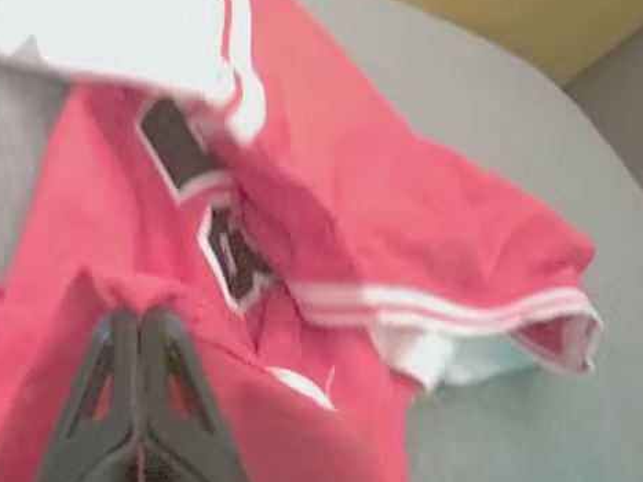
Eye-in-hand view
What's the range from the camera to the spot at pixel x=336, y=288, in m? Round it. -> 0.25 meters
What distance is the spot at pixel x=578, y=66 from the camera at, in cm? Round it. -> 96 centimeters
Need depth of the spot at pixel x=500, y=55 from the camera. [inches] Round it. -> 27 inches
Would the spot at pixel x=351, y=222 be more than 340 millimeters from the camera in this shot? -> no
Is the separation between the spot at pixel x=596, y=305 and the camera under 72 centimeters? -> yes
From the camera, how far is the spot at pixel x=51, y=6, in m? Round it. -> 0.24 meters
